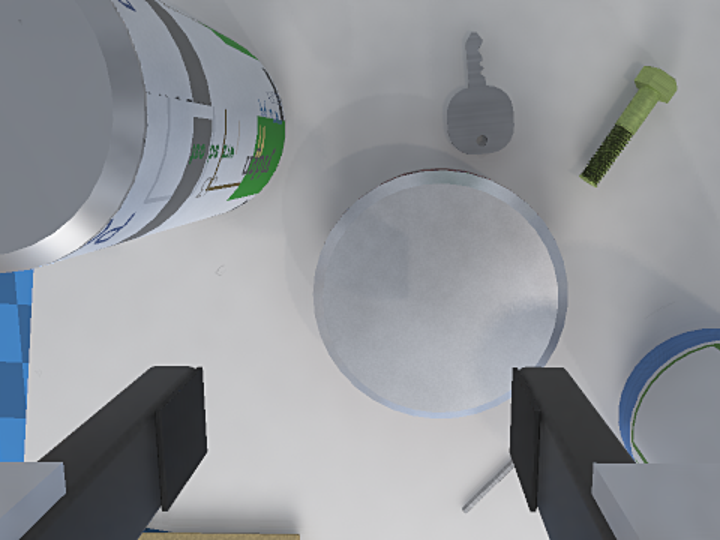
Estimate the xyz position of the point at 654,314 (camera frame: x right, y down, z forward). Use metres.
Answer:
(0.112, 0.017, 0.233)

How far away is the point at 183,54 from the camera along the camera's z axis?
0.145 meters

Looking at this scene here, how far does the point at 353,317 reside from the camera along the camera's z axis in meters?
0.210

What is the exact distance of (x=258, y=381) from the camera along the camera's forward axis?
0.840 feet

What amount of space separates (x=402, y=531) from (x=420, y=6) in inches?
8.07

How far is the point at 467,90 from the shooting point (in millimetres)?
223

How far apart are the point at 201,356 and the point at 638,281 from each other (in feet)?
0.563

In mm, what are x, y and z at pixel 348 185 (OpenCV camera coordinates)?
(-4, -32, 238)

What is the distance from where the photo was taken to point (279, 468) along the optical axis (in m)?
0.262

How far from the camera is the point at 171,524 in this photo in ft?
0.894

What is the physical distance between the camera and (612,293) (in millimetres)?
233

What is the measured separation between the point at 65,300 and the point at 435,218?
0.154 m

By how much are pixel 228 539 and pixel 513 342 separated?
0.483ft

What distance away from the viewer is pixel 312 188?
0.239 meters

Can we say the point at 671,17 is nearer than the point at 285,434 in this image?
Yes
